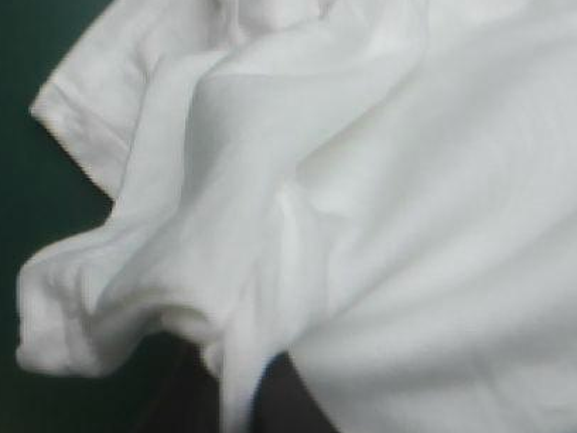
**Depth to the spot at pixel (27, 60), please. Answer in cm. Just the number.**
28.9

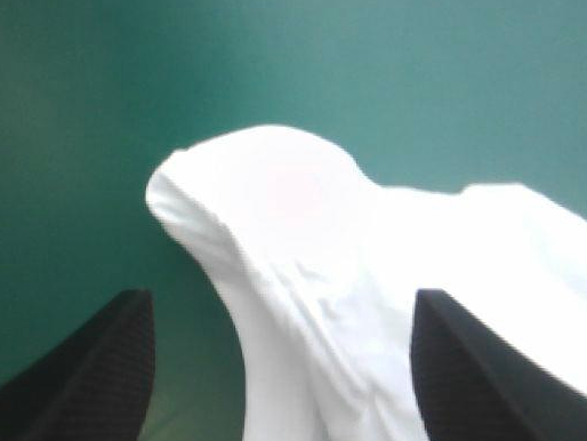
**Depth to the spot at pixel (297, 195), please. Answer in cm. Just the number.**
21.6

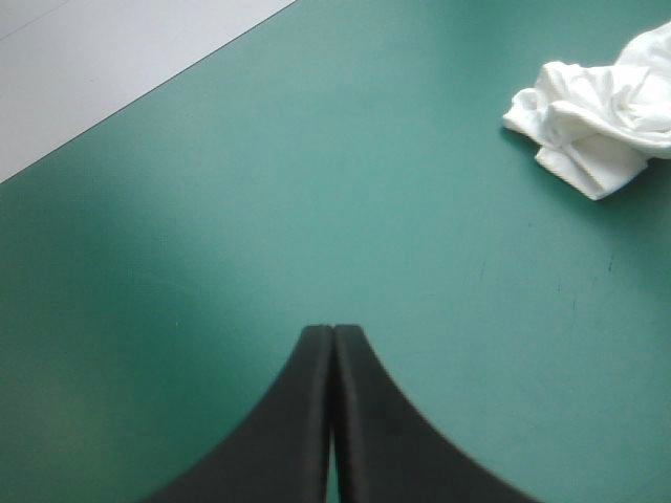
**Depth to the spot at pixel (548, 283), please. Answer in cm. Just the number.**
47.0

